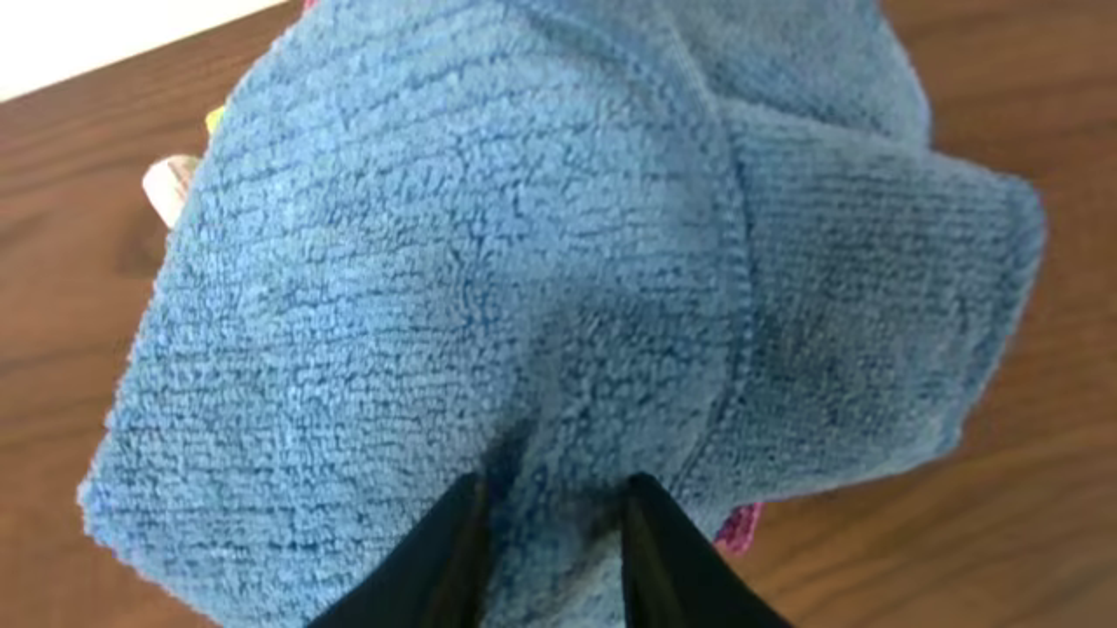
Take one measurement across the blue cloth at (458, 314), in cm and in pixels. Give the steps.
Actual size ≈ 16.1 cm
Edges: (145, 314), (1018, 314)
Size in the image = 1018 - 145 = 873 px
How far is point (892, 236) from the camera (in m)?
0.087
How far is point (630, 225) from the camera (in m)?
0.089
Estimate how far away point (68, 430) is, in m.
0.192
